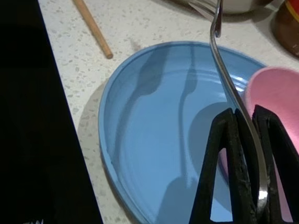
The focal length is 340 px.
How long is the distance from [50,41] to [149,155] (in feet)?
0.371

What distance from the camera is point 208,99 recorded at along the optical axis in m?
0.277

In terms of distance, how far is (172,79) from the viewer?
0.895ft

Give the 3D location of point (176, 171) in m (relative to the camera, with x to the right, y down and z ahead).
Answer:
(0.018, 0.040, 0.222)

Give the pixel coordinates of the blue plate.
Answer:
(155, 127)

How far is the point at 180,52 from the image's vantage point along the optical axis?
0.919ft

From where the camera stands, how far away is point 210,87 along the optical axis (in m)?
0.285

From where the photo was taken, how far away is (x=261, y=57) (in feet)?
1.165

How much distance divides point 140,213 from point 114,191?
0.026 metres

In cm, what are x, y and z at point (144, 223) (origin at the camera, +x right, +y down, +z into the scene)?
(-0.2, 5.8, 17.9)

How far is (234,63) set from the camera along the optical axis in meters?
0.302

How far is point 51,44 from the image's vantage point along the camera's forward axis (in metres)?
0.264

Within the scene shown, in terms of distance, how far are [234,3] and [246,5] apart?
17 millimetres

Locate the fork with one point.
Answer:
[218, 51]

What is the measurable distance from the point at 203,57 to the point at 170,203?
141mm

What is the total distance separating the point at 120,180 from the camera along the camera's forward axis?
191 millimetres
